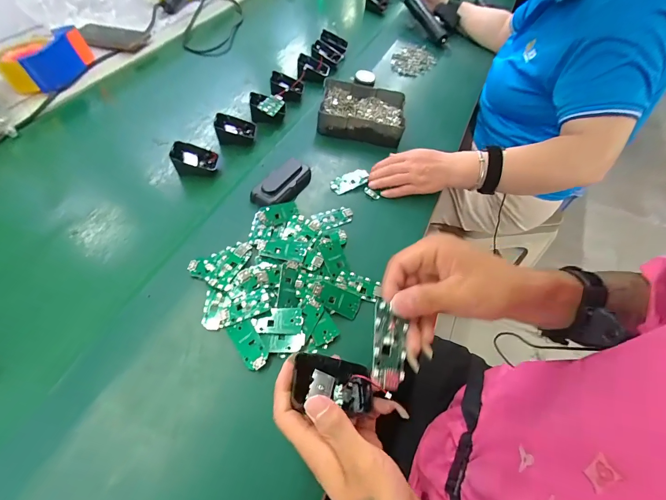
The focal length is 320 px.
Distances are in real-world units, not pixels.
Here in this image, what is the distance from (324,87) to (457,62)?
0.450 meters

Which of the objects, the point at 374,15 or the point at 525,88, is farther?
the point at 374,15

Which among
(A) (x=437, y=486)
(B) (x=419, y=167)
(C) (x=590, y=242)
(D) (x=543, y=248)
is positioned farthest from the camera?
(C) (x=590, y=242)

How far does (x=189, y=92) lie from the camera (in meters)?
0.822

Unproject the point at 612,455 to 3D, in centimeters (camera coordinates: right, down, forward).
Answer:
(18.2, 13.4, 20.6)

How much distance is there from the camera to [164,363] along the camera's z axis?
35.2 cm

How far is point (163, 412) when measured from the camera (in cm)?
33.4

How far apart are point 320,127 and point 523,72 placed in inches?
16.14

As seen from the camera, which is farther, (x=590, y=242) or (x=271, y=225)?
(x=590, y=242)

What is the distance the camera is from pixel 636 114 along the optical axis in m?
0.469

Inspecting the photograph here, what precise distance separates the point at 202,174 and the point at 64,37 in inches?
16.99

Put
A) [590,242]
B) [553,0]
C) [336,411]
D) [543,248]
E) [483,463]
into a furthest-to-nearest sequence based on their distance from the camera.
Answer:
1. [590,242]
2. [543,248]
3. [553,0]
4. [483,463]
5. [336,411]

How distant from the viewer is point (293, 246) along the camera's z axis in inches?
17.05

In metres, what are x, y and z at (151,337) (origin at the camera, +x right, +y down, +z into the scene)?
(-0.209, 0.101, 0.363)

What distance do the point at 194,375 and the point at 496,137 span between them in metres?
0.766

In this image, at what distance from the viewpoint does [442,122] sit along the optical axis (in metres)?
0.825

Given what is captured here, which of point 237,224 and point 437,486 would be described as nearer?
point 437,486

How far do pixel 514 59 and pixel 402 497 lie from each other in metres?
0.771

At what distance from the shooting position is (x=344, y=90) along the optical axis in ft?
2.086

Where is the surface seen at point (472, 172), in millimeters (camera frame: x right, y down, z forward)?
(229, -126, 524)

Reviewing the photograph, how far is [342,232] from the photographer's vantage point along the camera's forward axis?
0.470m

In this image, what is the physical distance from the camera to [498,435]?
0.337 m

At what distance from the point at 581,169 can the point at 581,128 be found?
0.206 feet
